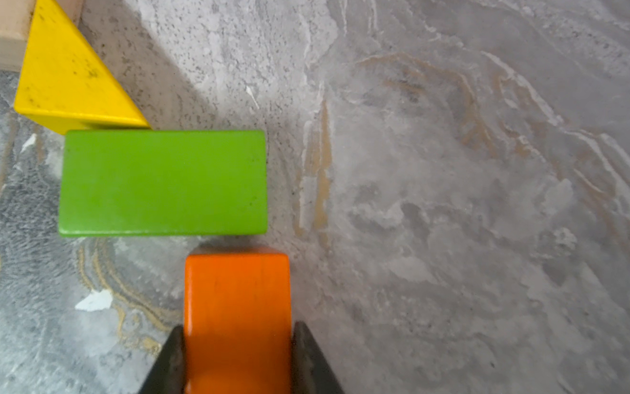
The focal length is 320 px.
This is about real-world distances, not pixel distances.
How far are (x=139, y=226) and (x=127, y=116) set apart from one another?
32mm

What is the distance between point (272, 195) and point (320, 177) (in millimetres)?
20

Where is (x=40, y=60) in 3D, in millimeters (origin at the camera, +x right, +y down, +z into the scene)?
(-84, -39, 80)

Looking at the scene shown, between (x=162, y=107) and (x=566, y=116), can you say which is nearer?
(x=162, y=107)

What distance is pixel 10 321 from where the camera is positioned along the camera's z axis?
96 millimetres

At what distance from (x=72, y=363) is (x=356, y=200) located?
11.7 cm

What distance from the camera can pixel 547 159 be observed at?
15.6 cm

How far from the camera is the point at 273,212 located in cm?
12.4

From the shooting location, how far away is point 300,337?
0.296ft

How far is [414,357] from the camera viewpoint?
13.4 cm

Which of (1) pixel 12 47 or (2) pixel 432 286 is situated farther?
(2) pixel 432 286

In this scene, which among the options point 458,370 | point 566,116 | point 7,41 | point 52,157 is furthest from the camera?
point 566,116

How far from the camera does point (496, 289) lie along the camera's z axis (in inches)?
5.69

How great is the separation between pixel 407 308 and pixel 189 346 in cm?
8.4

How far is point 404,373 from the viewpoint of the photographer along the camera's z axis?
13.2 cm

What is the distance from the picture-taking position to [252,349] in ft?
0.276

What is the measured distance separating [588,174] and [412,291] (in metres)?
0.088

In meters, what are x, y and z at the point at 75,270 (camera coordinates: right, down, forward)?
(-0.086, 0.025, 0.103)

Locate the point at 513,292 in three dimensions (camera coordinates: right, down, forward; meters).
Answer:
(0.072, 0.032, 0.146)

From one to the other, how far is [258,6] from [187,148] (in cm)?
7.6

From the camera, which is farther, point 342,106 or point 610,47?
point 610,47

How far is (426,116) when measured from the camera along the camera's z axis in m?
0.144

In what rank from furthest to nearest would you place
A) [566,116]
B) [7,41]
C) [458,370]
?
[566,116]
[458,370]
[7,41]
